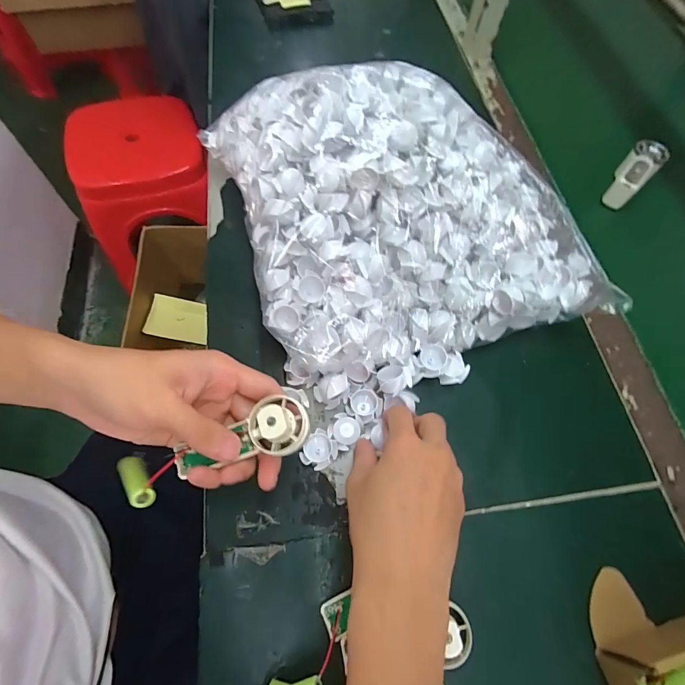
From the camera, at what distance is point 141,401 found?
0.736ft

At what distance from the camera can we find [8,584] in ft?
0.940

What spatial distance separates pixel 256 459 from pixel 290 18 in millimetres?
719

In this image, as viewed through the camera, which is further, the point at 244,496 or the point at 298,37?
the point at 298,37

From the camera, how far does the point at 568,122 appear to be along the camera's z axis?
2.255ft

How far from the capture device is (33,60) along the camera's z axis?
1.473 metres

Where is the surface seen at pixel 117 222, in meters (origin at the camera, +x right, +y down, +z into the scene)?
(-0.522, -0.278, 0.887)

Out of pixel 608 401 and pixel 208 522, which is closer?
pixel 208 522

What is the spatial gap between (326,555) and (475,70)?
2.285 ft

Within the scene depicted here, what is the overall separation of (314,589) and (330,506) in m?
0.061

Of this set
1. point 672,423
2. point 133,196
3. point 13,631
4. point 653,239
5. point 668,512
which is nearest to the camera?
point 13,631

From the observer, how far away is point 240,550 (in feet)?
1.000

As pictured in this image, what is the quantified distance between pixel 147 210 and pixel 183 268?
0.493ft

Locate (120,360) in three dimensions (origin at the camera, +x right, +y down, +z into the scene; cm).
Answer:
(-14.1, 1.2, 24.2)

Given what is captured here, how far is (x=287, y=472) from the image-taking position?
13.12 inches

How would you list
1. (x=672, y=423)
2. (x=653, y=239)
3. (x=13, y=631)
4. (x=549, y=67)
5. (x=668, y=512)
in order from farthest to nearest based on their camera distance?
(x=549, y=67) → (x=653, y=239) → (x=672, y=423) → (x=668, y=512) → (x=13, y=631)

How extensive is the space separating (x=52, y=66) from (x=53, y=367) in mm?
1878

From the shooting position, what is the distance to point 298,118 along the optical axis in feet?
1.155

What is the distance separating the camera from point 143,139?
3.003 feet

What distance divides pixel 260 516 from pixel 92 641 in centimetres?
17.5

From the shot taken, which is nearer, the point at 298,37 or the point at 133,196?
the point at 298,37

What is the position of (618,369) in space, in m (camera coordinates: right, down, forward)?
(0.274, 0.027, 0.378)

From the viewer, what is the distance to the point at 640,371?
0.381 meters
